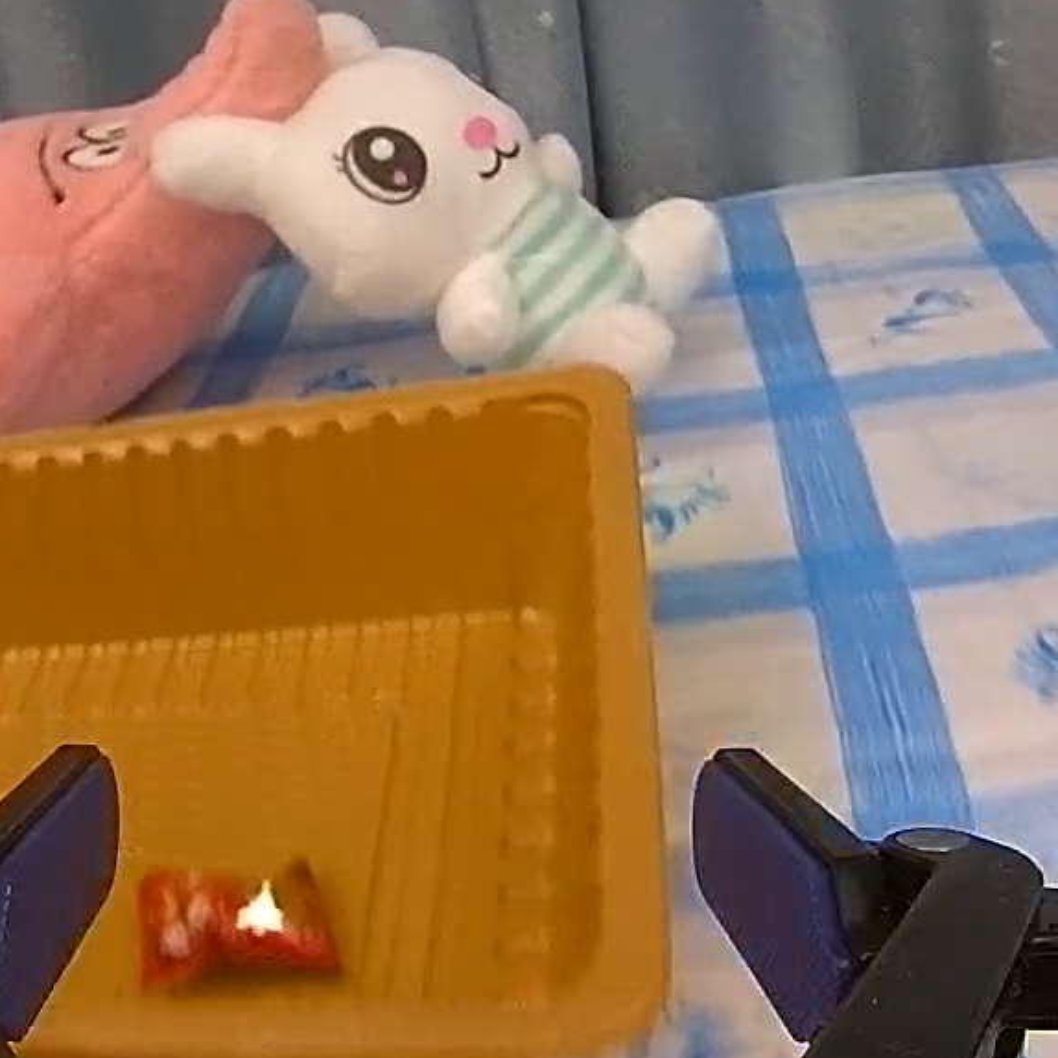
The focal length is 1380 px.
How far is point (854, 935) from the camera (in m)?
0.092
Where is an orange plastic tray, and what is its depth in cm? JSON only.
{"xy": [596, 572], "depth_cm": 30.6}
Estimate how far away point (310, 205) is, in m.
0.449
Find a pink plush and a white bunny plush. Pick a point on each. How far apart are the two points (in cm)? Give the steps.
Pink plush: at (61, 295), depth ~ 49.6 cm
White bunny plush: at (448, 222), depth ~ 45.5 cm
Offset across the image ~ 14.2 cm
Depth offset = 49.6 - 45.5 = 4.1 cm
Total distance = sqrt(offset across the image**2 + depth offset**2) = sqrt(14.2**2 + 4.1**2) = 14.8 cm
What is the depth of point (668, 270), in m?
0.492
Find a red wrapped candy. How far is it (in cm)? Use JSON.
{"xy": [231, 926], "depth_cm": 29.9}
